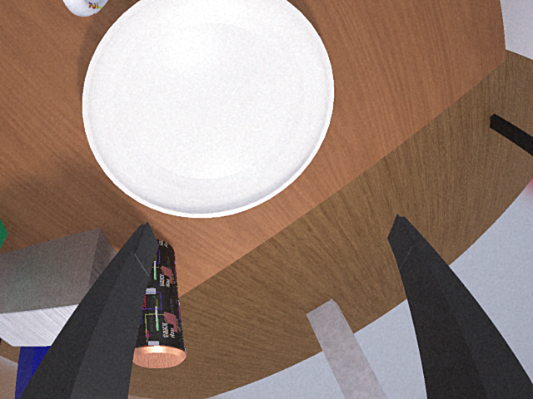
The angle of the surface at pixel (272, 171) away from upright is 60 deg.
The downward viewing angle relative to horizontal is 49 deg.
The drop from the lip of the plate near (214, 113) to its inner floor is 1.9 cm.
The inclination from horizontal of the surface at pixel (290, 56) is 25 deg.
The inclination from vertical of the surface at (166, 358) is 90 deg.
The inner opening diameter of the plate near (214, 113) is 19.6 cm.
